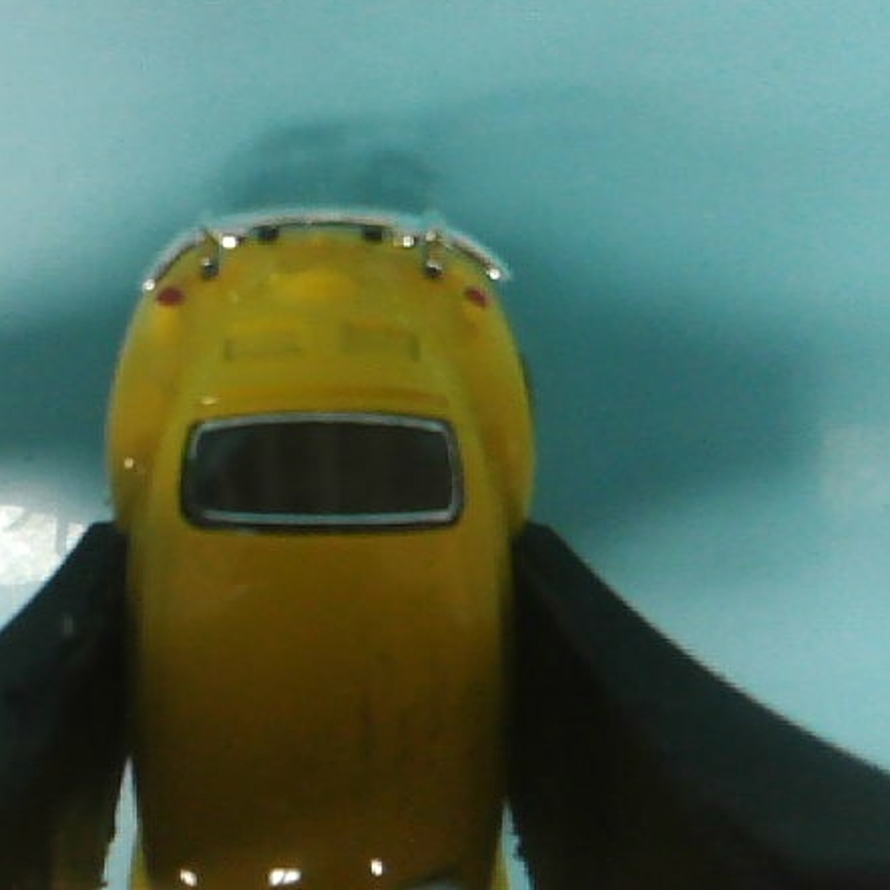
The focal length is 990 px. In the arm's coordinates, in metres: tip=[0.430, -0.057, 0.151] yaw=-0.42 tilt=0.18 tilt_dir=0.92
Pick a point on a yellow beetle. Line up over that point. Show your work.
Yellow beetle: pixel (318, 591)
Where the gripper would land: (315, 649)
Gap right in the picture ≈ -0.002 m
Gap up in the picture ≈ 0.018 m
Picture right, in the arm's axes = (cos(yaw), sin(yaw)) = (cos(-0.42), sin(-0.42)) = (0.913, -0.408)
Picture up, in the arm's axes = (-sin(yaw), cos(yaw)) = (0.408, 0.913)
Move = gap right × picture right + gap up × picture up = -0.002 × (0.913, -0.408) + 0.018 × (0.408, 0.913) = (0.006, 0.017) m
Target = tip + move = (0.430, -0.057) + (0.006, 0.017) = (0.436, -0.040) m
Distance to move = √(0.006² + 0.017²) = 0.018 m
Lined up already (within 0.02 m)? 0.018 < 0.02, so yes
